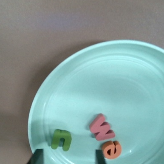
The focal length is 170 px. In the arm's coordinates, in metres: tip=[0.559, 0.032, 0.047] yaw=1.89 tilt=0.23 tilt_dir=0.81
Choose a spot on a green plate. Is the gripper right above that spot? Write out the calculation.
Green plate: pixel (143, 72)
Where the gripper would land: (68, 138)
Error right in the image ≈ 0.089 m
Error up in the image ≈ 0.077 m
Image right, in the arm's axes = (cos(yaw), sin(yaw)) = (cos(1.89), sin(1.89)) = (-0.314, 0.949)
Image up, in the arm's axes = (-sin(yaw), cos(yaw)) = (-0.949, -0.314)
Move = error right × image right + error up × image up = 0.089 × (-0.314, 0.949) + 0.077 × (-0.949, -0.314) = (-0.101, 0.060) m
Goal = tip + move = (0.559, 0.032) + (-0.101, 0.060) = (0.458, 0.092) m
Length of the move = √((-0.101)² + 0.060²) = 0.117 m
Lined up (within 0.02 m)? 0.117 ≥ 0.02, so no
